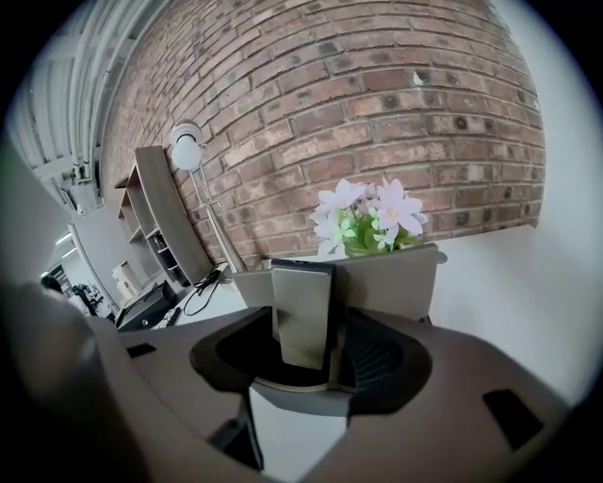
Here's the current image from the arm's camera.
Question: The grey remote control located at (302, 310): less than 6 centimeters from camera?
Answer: nope

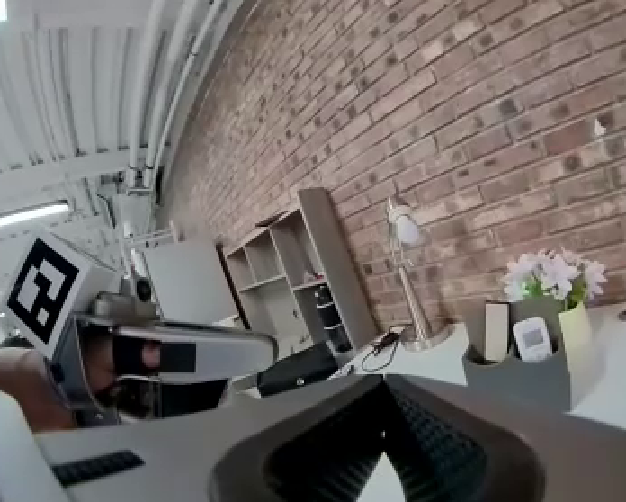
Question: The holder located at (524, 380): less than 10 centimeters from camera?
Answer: nope

